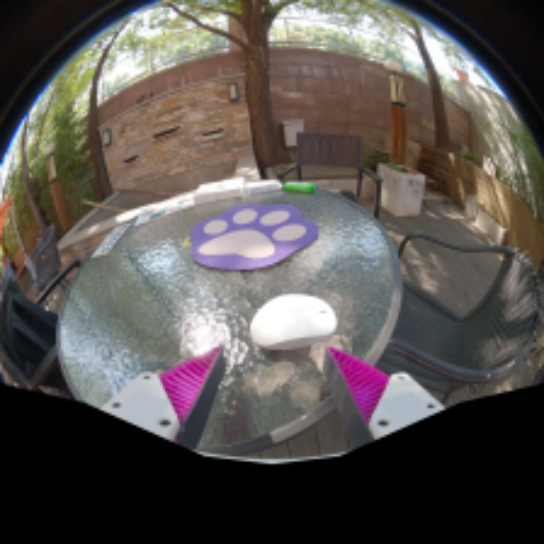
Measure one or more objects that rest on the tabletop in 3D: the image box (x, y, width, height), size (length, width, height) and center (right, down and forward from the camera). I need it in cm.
white computer mouse: [250, 294, 88, 56]; [9.0, 7.2, 2.5]; [2.5, 6.1, 23.7] cm

